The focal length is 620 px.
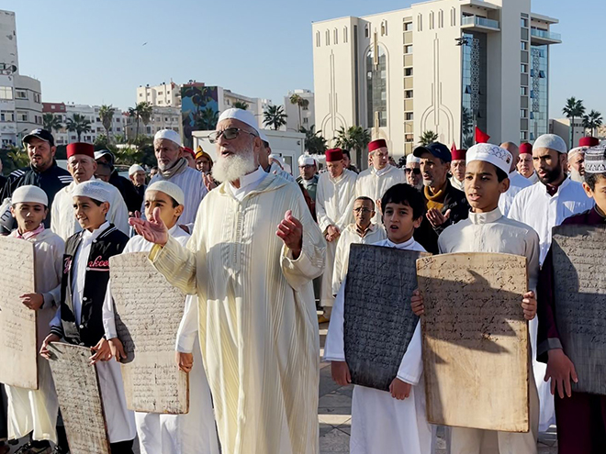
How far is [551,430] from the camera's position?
4324 mm

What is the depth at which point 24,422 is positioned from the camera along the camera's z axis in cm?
431

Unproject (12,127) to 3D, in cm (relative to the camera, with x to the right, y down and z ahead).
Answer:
(-3303, -1139, 7241)

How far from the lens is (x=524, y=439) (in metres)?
3.09

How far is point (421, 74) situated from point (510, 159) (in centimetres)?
6389

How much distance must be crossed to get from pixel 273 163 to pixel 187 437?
18.1 ft

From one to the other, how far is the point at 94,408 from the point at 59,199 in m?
2.30

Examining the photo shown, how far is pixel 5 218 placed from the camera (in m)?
5.15

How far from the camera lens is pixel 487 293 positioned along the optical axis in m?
2.95

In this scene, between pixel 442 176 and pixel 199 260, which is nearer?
pixel 199 260

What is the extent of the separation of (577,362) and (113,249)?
2.69 m

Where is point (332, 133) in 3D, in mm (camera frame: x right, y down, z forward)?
(3392, -10615, 70639)

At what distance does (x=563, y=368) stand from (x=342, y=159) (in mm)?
5823

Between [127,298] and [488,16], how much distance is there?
226 ft

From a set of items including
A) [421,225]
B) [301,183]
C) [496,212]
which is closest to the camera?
[496,212]

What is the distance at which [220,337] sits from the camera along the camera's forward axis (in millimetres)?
3260

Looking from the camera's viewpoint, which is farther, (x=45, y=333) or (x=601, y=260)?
(x=45, y=333)

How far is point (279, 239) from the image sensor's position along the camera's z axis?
3265 mm

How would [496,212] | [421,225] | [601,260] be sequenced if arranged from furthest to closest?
[421,225]
[496,212]
[601,260]

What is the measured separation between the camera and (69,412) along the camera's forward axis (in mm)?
3899

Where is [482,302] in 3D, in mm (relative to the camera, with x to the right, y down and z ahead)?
(864, 362, 2969)

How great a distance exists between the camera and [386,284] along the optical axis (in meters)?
3.29

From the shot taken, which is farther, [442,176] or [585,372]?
[442,176]
